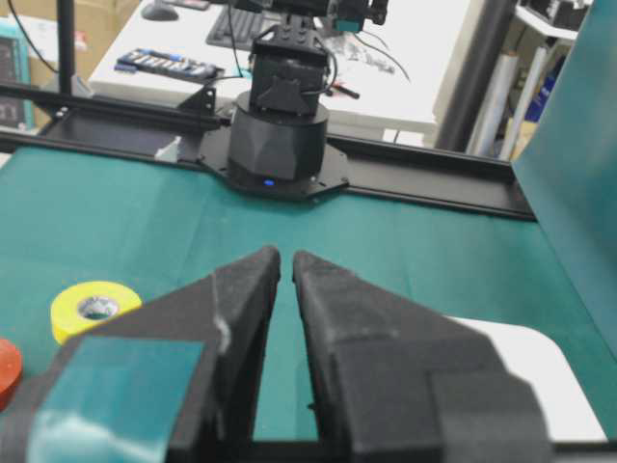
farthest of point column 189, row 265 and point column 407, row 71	point column 407, row 71
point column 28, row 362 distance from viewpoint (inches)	19.5
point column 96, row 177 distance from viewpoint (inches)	32.0
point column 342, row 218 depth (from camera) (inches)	33.1
